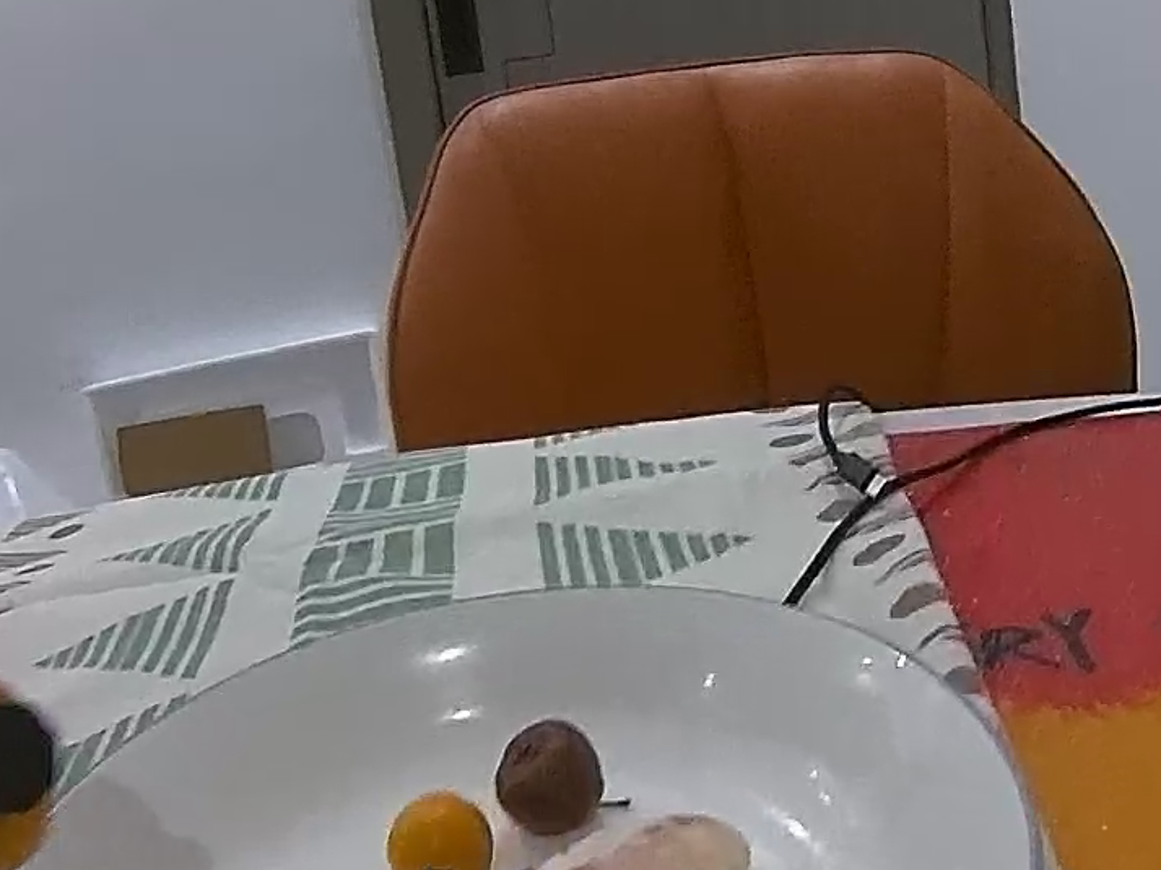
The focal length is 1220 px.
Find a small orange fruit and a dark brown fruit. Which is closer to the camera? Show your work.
Small orange fruit: at (438, 831), depth ~ 24.0 cm
Dark brown fruit: at (547, 773), depth ~ 26.4 cm
Comparison: 24.0 < 26.4
Closer to the camera: small orange fruit
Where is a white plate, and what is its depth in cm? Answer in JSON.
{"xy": [239, 825], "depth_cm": 27.0}
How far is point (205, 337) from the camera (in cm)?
168.6
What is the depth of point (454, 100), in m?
1.554
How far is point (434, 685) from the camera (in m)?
0.300
